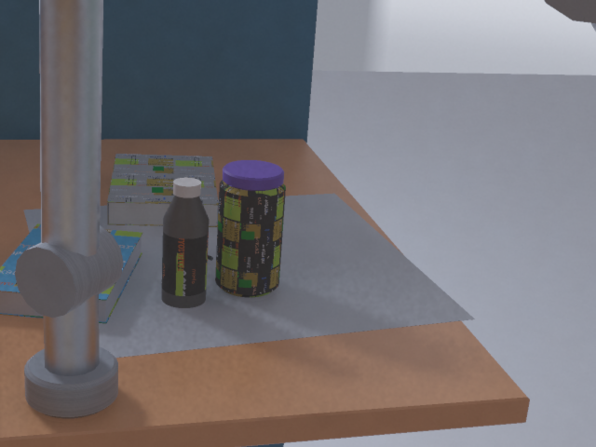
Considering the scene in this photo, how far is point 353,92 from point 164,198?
4200 millimetres

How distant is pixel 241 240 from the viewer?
3.508 ft

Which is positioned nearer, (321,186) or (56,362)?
(56,362)

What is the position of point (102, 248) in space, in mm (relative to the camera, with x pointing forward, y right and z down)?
(831, -170, 21)

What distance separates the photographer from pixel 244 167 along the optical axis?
1.081 m

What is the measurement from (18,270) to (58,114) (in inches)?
5.77

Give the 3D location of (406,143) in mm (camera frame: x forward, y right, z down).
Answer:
(4491, 511, -375)

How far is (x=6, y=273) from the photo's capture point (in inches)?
41.29

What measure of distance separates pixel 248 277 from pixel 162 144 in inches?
24.20

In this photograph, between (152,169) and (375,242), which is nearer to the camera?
(375,242)

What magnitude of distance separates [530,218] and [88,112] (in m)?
3.065

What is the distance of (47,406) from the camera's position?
83.8 centimetres

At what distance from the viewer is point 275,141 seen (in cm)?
171.0

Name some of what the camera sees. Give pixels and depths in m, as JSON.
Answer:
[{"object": "jar", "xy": [250, 228], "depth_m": 1.063}, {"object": "bottle", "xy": [184, 247], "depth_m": 1.036}]

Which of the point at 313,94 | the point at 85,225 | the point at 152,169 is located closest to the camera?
the point at 85,225

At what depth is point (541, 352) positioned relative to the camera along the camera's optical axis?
2.626m

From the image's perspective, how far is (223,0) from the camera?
1.621 m

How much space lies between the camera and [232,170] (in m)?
1.065
